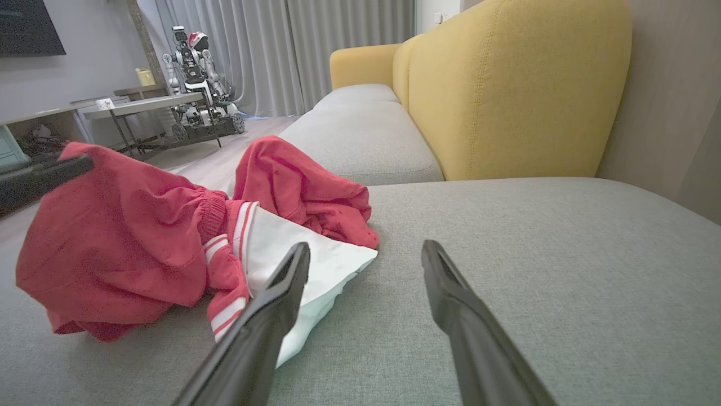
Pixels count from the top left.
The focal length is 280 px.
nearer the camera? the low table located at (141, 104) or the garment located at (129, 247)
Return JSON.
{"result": "garment"}
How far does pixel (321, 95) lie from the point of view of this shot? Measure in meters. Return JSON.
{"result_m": 3.319}
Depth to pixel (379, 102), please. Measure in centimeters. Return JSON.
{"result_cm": 141.0}
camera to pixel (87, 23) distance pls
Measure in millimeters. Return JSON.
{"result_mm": 2169}
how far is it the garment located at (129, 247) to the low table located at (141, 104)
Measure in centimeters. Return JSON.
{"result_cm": 207.7}
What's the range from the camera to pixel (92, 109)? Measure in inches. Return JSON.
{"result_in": 72.3}
